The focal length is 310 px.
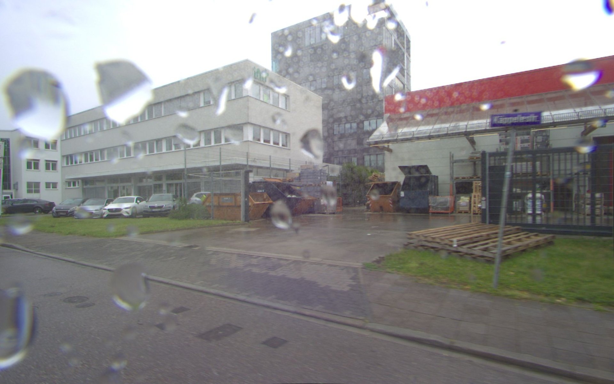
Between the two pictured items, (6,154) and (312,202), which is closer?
(6,154)

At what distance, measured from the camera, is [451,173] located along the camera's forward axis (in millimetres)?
21798

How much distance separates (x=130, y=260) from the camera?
8.15 metres

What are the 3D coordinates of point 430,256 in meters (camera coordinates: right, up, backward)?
(2.64, -1.21, -6.71)

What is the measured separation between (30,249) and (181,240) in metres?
4.58

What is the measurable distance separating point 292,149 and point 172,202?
47.6 ft

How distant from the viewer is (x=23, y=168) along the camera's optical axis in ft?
173

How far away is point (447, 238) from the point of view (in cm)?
687

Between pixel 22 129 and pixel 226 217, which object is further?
pixel 22 129

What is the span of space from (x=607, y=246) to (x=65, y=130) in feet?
190

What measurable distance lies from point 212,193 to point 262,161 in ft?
37.7

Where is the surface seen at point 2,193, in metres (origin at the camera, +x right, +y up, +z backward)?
(-11.55, 0.15, -11.89)

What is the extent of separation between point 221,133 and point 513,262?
96.7 ft

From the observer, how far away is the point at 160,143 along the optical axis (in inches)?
1352

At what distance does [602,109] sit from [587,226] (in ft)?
35.0

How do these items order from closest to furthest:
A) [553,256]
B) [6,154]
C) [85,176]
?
[553,256] → [6,154] → [85,176]

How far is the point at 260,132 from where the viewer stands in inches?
1108

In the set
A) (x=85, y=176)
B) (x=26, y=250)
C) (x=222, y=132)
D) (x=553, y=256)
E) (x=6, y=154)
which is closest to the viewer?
(x=553, y=256)

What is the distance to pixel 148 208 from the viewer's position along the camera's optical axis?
19.6 m

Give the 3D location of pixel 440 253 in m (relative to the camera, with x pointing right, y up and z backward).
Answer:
(2.88, -1.16, -6.81)

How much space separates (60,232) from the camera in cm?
1394

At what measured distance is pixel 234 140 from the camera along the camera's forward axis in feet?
91.1
